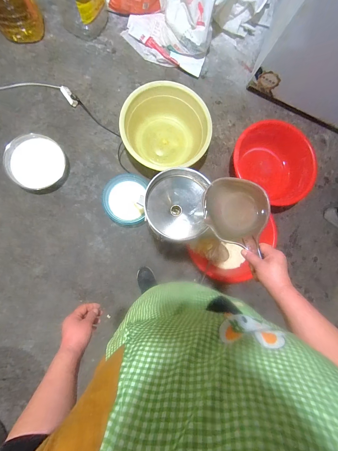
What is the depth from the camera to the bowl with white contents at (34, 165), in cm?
121.3
